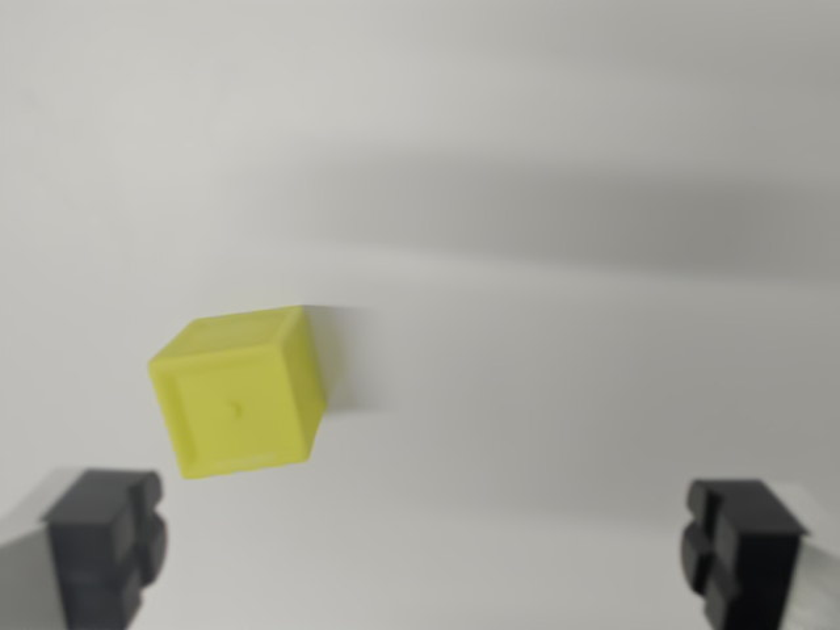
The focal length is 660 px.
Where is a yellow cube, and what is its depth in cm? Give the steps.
Position in the image: (238, 381)
Edges: (160, 404), (319, 379)
Size in pixels = √((319 - 160)² + (404 - 379)²) = 161 px
Actual size ≈ 7.1 cm
Depth = focal length · actual size / size in pixels = 660 · 7.1 / 161 = 29.1 cm
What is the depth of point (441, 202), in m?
0.302
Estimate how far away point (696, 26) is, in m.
0.281
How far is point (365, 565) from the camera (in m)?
0.359
